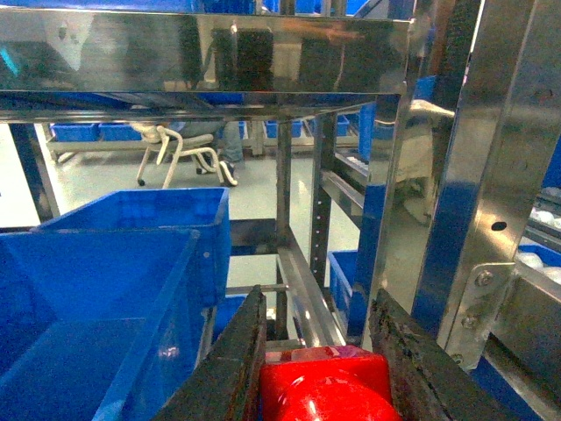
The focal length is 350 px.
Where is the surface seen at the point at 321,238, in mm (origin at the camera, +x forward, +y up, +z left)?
(1037, -55, -106)

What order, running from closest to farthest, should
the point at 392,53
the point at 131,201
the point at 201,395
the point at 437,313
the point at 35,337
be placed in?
the point at 201,395, the point at 392,53, the point at 437,313, the point at 35,337, the point at 131,201

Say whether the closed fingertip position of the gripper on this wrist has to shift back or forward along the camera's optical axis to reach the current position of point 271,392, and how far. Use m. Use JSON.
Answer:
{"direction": "back", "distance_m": 0.023}

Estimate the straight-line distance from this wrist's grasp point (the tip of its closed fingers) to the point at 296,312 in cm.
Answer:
58.5

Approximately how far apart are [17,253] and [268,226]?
60.7cm

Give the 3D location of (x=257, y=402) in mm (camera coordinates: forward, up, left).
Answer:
(80, -42, 6)

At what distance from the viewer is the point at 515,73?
216 millimetres

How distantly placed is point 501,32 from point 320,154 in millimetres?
709

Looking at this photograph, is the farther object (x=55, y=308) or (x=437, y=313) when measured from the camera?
(x=55, y=308)

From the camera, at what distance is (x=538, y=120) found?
233 millimetres

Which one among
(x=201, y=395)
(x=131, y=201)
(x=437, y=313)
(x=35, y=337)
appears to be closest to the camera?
(x=201, y=395)

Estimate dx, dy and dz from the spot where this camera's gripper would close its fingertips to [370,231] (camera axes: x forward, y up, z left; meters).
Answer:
(0.159, 0.014, -0.054)

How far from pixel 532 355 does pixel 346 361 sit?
0.956ft

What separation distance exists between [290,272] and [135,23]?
2.342ft

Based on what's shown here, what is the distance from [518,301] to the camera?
29.6cm

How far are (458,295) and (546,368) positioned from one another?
0.081 metres

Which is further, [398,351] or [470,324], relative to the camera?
[470,324]

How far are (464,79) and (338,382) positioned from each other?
0.729ft

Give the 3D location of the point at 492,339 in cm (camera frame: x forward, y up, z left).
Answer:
(34.6, -11.9, -20.4)

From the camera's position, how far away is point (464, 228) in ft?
0.894

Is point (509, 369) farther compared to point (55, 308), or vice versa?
point (55, 308)

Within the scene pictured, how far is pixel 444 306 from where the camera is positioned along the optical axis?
1.002ft

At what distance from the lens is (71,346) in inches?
21.48

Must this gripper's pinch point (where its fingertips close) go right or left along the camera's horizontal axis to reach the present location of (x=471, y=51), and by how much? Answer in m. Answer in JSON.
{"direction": "right", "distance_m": 0.102}

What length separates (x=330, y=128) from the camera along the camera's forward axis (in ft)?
2.968

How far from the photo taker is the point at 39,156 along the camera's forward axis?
0.931 meters

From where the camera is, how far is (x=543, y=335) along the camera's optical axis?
0.276m
